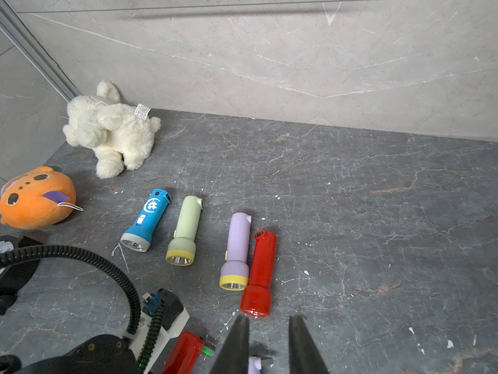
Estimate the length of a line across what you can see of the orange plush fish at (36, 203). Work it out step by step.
Physical size ~ 10.5 cm
Edges: (25, 173), (45, 226)
Apparent size = sqrt((45 - 25)**2 + (226 - 173)**2) = 57 px
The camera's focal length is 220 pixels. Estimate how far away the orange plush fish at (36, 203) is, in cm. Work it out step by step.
Distance = focal length * physical size / apparent size = 220 * 10.5 / 57 = 40.5 cm
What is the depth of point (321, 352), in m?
0.312
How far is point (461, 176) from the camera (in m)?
0.425
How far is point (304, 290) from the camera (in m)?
0.355
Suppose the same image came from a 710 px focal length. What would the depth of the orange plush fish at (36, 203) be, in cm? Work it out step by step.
Distance = focal length * physical size / apparent size = 710 * 10.5 / 57 = 130.8 cm
